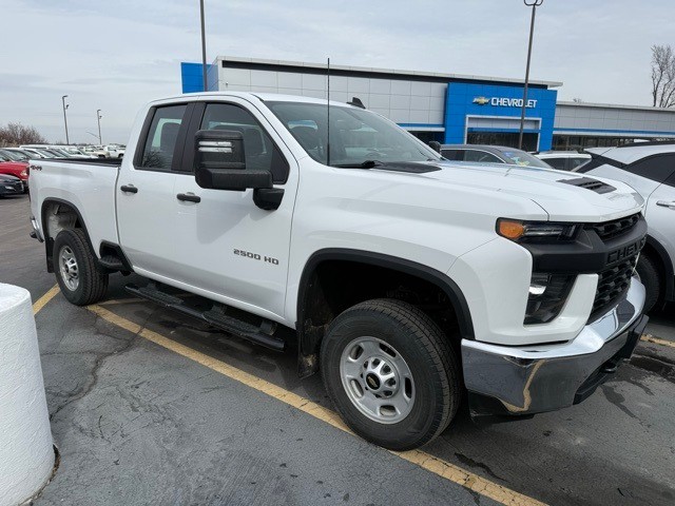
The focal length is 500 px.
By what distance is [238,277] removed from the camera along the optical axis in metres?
3.34

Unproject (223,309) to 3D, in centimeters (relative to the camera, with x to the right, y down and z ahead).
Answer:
(-86, 42, 377)

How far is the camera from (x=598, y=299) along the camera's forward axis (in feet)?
8.20

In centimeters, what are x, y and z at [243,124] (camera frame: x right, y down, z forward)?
(-66, -89, 348)

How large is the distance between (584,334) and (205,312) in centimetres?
258

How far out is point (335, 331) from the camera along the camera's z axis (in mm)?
2852

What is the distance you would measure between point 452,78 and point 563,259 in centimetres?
4455

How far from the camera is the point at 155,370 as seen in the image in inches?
152

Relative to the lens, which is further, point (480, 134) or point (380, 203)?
point (480, 134)

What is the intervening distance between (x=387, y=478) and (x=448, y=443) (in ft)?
1.74

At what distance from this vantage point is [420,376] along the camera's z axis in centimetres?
253

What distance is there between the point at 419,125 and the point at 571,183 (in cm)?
4012

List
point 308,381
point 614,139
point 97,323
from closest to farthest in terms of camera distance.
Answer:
point 308,381
point 97,323
point 614,139

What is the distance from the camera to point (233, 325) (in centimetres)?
350

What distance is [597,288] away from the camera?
239 centimetres

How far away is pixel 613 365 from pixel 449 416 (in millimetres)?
939

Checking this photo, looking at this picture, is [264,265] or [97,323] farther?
[97,323]

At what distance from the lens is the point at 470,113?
41.8m

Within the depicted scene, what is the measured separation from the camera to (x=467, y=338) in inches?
92.1

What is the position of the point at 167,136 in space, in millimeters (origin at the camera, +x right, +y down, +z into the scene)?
(-1381, -945, 4059)

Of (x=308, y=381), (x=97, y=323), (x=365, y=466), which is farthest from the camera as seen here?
(x=97, y=323)

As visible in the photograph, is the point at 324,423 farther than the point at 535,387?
Yes

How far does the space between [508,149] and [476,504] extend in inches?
352
